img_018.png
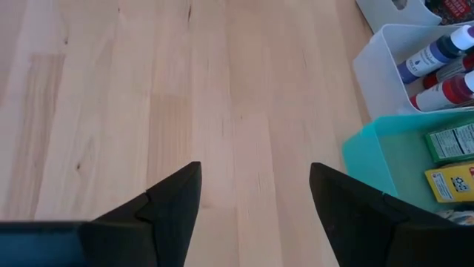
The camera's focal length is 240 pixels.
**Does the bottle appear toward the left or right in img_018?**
right

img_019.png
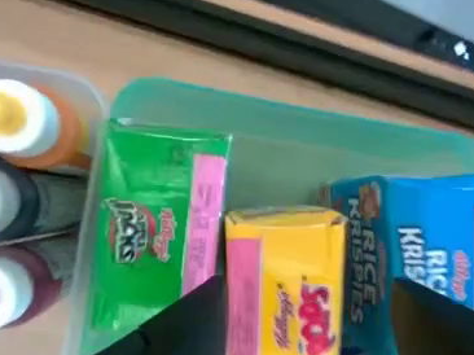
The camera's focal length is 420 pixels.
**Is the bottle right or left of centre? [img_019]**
left

